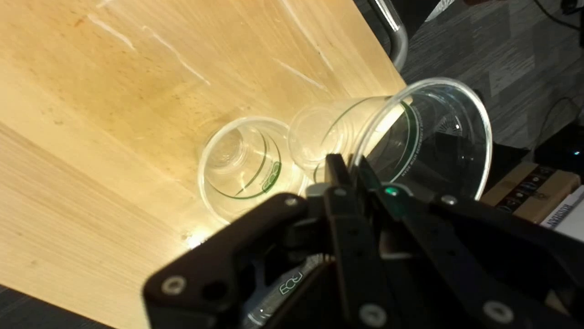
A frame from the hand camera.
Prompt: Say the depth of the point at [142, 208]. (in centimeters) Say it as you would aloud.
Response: thirty-four centimetres

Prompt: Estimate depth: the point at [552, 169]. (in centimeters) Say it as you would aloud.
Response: one hundred twenty-seven centimetres

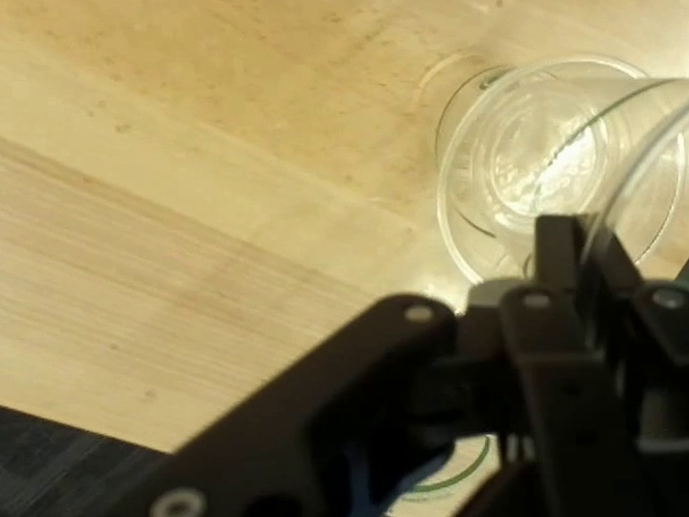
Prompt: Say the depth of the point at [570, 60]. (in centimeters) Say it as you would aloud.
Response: thirty-five centimetres

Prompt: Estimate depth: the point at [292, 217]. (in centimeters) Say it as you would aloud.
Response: thirty-seven centimetres

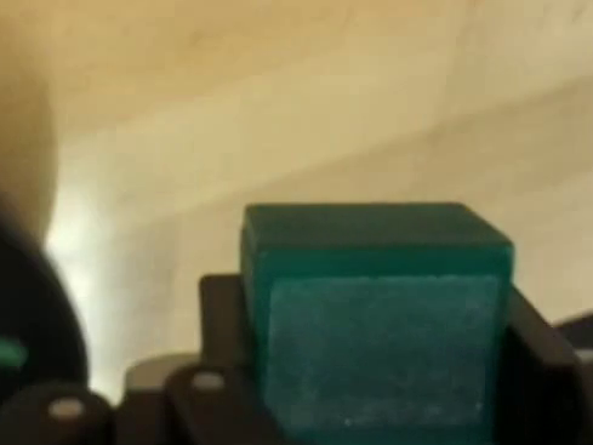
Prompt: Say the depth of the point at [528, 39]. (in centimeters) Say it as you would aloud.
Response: thirty-two centimetres

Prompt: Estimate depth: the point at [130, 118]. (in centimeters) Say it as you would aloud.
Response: thirty centimetres

